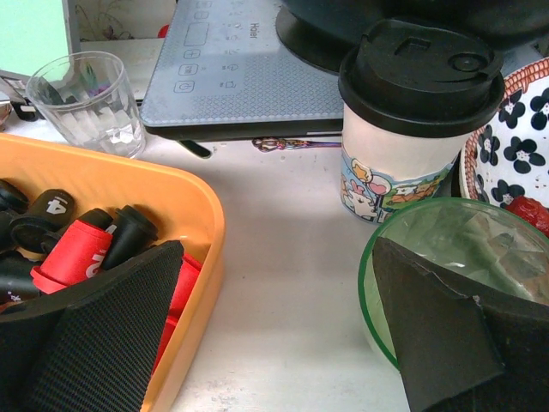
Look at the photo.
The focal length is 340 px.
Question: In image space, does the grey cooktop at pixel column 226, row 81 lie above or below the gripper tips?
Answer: In the picture, the grey cooktop at pixel column 226, row 81 is above the gripper tips.

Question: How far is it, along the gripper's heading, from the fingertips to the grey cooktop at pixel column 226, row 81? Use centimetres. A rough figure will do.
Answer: Something like 19 centimetres.

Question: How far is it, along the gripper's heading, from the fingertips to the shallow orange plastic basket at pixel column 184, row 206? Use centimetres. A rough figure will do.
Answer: Something like 7 centimetres.

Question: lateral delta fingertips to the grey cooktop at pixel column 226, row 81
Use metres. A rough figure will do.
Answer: About 0.04 metres to the left.

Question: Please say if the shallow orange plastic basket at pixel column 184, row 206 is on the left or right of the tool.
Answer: That's left.

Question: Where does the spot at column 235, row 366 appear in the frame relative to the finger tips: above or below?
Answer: In the frame, the spot at column 235, row 366 is below the finger tips.

